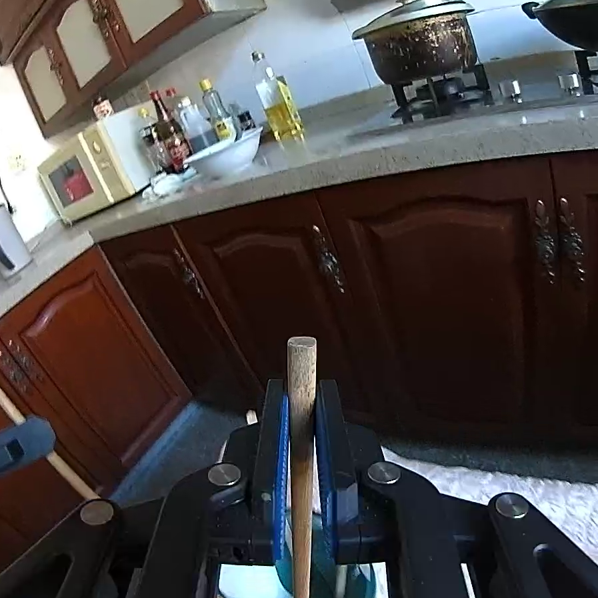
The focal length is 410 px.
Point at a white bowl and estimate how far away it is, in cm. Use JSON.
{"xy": [227, 157], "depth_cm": 82.6}
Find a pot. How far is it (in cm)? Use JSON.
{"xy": [419, 40], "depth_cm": 60.2}
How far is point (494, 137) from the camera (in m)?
0.484
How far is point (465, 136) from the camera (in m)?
0.505
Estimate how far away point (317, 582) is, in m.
0.276
